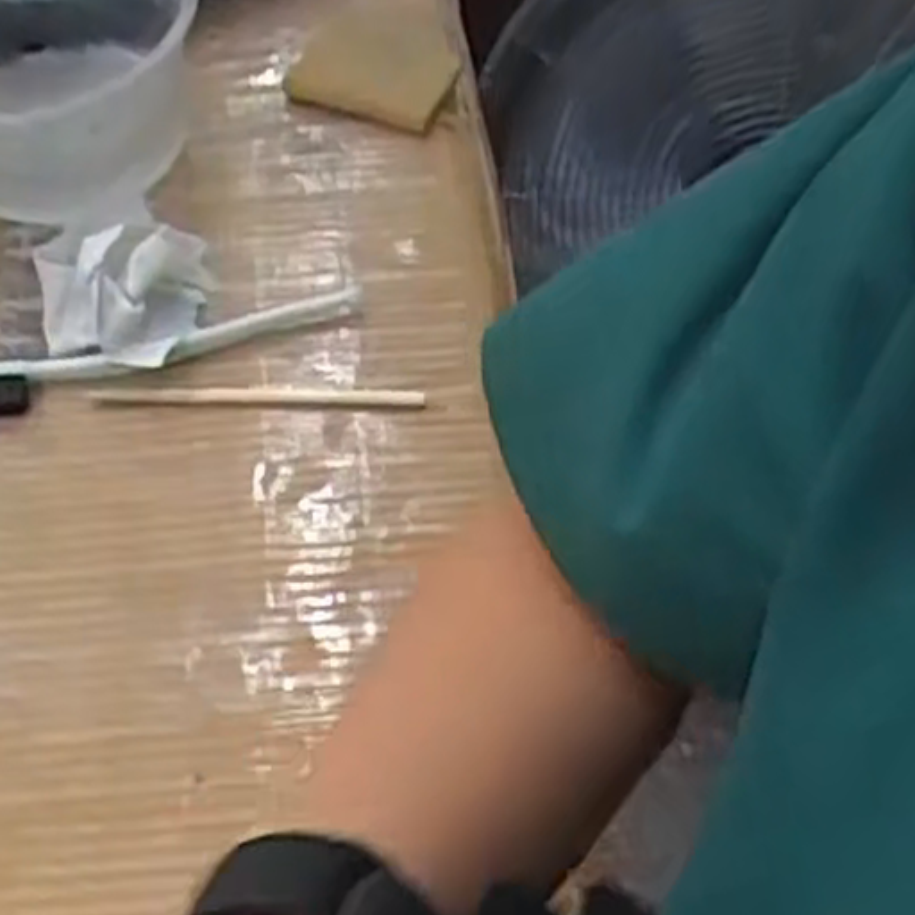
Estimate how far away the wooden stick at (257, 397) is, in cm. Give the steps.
Endpoints: (89, 399), (428, 399)
Actual span ≈ 12.9 cm
Span in the image = 428 - 89 = 339 px
Focal length ≈ 1410 px
Distance from the camera = focal length * actual span / span in the image = 1410 * 12.9 / 339 = 53.7 cm
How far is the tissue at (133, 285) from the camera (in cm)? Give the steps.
Endpoints: (38, 279), (212, 279)
Actual span ≈ 6.8 cm
Span in the image = 212 - 38 = 174 px
Distance from the camera = focal length * actual span / span in the image = 1410 * 6.8 / 174 = 55.1 cm
